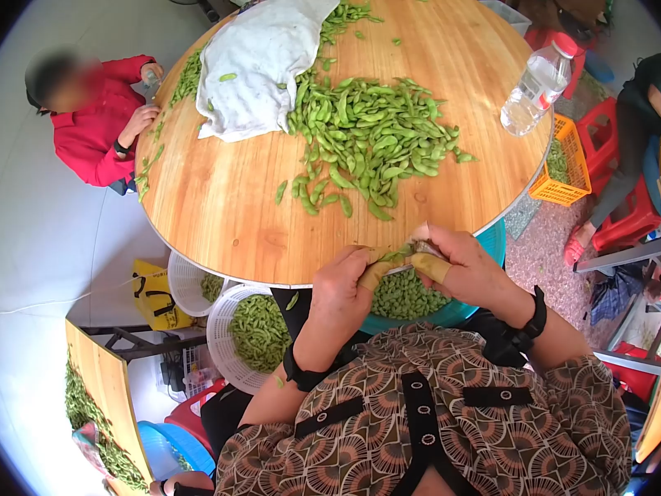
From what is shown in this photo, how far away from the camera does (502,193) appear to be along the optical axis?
0.32 meters

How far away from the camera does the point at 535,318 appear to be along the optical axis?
0.20 meters

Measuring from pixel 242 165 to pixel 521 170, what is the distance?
1.606 feet

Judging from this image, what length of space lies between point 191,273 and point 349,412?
1.25 m

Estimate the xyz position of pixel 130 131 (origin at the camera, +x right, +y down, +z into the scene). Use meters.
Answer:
(-0.622, -0.355, 0.541)

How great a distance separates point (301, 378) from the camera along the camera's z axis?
275 mm

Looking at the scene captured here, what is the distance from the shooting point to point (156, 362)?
1.05 meters

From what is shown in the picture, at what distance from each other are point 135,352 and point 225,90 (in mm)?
793

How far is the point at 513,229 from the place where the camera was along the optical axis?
0.97 m

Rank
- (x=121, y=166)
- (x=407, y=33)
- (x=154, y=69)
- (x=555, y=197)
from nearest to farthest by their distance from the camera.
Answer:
(x=407, y=33)
(x=154, y=69)
(x=121, y=166)
(x=555, y=197)

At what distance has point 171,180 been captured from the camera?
48.2cm

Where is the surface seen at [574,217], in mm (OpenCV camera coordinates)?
(1323, -159, 887)

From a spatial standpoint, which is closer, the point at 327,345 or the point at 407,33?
the point at 327,345

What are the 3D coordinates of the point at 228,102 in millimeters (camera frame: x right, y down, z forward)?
(-218, -307, 446)

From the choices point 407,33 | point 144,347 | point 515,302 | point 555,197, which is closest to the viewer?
point 515,302

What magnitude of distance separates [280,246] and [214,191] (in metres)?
0.19

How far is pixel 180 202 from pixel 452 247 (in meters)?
0.50

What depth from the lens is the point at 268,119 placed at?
17.00 inches

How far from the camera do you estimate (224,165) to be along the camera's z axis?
17.54 inches

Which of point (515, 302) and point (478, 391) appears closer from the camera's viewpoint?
point (478, 391)

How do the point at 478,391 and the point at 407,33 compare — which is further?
the point at 407,33

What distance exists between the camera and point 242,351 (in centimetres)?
97.8

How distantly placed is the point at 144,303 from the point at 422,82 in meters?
1.31
